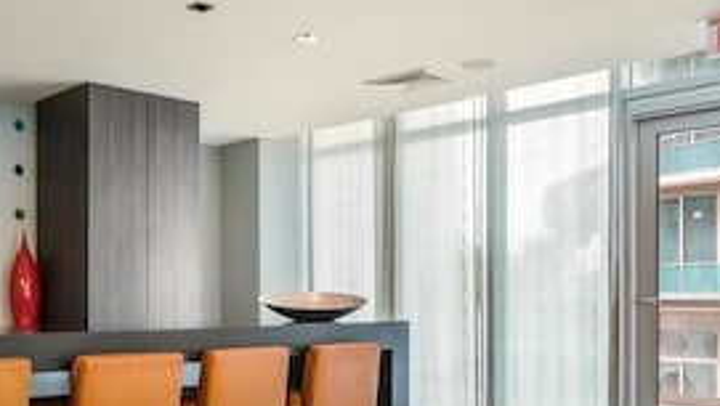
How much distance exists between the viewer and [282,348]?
356cm

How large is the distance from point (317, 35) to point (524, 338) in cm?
288

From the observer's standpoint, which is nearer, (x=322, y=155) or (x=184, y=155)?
(x=184, y=155)

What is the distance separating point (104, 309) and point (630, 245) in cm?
335

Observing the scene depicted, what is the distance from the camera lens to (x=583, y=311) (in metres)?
5.91

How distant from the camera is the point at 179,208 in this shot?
18.3ft

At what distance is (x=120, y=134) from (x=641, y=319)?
348cm

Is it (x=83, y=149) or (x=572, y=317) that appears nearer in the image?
(x=83, y=149)

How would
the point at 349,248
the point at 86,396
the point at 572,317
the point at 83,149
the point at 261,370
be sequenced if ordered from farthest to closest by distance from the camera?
the point at 349,248
the point at 572,317
the point at 83,149
the point at 261,370
the point at 86,396

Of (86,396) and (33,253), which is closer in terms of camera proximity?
(86,396)

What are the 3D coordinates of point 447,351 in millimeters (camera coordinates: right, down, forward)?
(623, 1118, 6467)

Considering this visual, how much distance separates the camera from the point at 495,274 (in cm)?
631

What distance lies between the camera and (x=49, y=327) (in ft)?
16.8

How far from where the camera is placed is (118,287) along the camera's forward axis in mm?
5093

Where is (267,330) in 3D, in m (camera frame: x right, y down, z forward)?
(-0.42, 0.57, 3.75)

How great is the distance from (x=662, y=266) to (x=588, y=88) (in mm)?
1251

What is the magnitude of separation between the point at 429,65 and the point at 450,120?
1.66 meters

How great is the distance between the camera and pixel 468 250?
6.41 metres

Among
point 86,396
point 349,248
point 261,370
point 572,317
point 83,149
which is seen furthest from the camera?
point 349,248

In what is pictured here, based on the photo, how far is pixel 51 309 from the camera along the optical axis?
16.9ft

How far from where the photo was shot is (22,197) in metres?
5.30

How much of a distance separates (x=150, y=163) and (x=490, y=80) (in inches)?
83.7

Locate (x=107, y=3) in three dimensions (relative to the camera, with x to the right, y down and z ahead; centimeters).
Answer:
(-111, -87, 365)
